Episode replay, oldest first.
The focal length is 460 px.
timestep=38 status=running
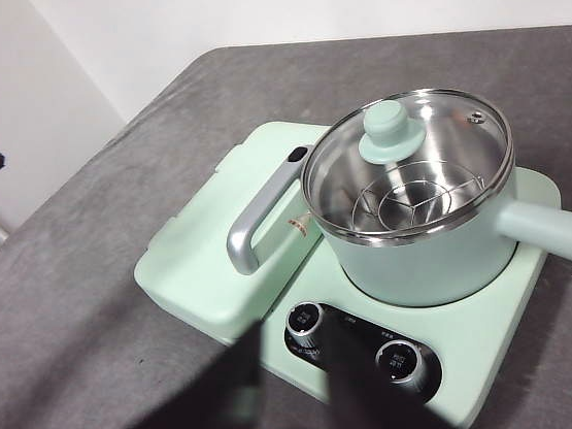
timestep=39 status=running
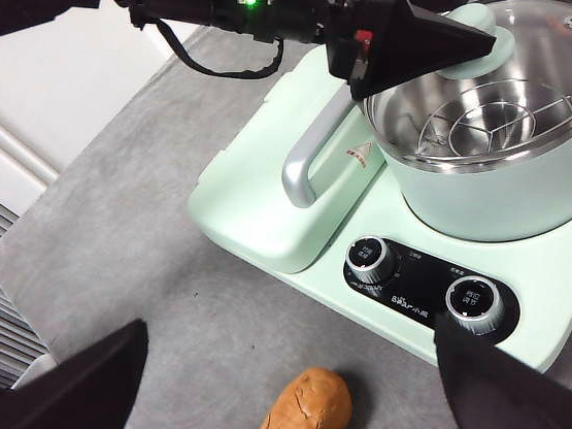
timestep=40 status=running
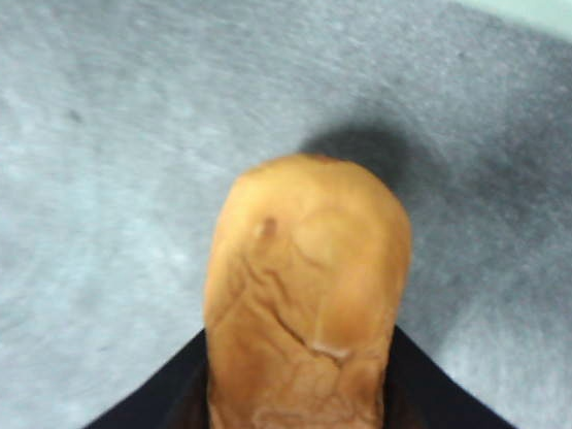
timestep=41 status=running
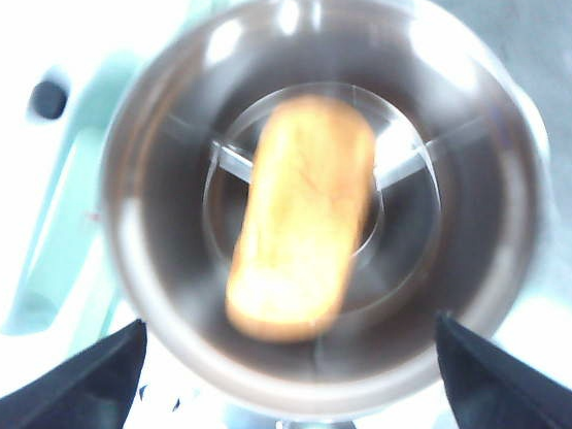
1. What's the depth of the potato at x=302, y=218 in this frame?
6.5 in
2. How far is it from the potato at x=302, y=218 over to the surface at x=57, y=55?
5.7 in
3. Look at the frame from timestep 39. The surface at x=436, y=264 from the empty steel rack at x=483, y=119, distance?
4.3 in
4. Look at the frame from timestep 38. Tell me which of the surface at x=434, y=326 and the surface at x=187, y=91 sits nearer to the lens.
the surface at x=434, y=326
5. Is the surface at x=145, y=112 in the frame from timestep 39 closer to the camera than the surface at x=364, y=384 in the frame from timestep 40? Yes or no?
no
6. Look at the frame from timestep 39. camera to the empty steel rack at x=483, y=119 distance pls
13.1 in
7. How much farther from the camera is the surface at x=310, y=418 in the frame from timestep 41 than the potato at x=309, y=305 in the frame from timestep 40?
3.0 in
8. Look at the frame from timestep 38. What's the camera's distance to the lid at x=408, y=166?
14.4 in
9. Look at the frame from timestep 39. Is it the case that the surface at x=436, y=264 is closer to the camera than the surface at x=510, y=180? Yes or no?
no
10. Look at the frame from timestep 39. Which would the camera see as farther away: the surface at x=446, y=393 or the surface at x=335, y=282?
the surface at x=335, y=282
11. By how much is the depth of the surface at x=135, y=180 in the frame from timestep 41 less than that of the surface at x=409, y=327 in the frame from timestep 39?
6.0 in
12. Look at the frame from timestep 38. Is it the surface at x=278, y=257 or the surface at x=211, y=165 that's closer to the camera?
the surface at x=278, y=257
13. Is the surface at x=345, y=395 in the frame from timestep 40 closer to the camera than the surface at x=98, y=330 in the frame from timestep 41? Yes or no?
yes
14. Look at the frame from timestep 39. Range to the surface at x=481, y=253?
13.1 in
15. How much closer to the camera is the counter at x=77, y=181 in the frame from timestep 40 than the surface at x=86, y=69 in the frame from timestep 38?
53.3 in
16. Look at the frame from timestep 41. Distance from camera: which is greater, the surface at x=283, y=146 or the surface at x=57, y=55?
the surface at x=57, y=55
